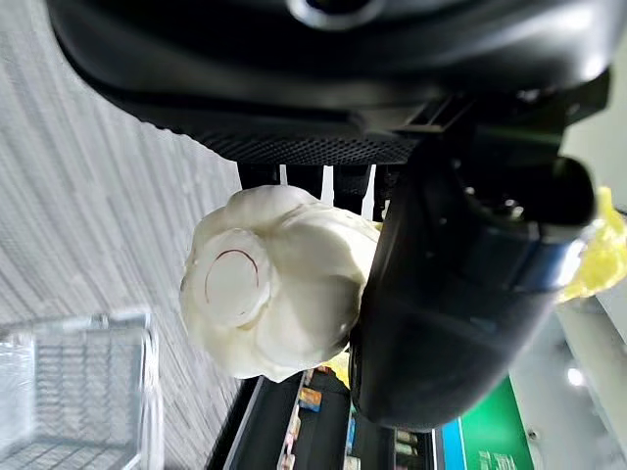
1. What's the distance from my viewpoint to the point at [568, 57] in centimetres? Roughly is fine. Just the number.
4
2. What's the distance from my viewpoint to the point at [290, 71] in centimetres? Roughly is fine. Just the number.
5
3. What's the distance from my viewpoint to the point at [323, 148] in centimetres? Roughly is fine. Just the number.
8
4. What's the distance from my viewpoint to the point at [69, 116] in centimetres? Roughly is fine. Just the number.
80
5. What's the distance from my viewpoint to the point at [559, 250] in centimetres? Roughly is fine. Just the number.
5
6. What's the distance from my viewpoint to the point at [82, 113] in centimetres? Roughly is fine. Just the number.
83
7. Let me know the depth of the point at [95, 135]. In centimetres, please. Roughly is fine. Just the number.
88
